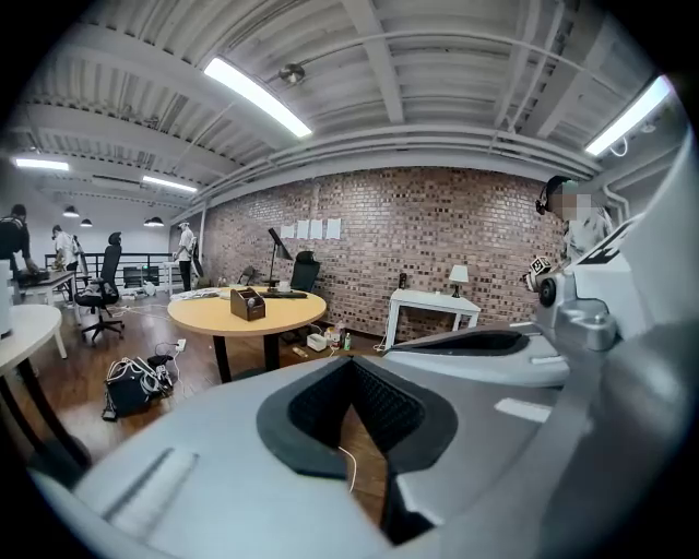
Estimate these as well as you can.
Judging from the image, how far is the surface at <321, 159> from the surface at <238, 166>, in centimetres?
206cm
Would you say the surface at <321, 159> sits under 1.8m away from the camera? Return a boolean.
false
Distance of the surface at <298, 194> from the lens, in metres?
2.64m
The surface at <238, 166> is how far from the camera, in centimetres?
283cm
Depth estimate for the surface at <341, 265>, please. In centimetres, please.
239cm
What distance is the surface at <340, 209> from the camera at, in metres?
2.36m
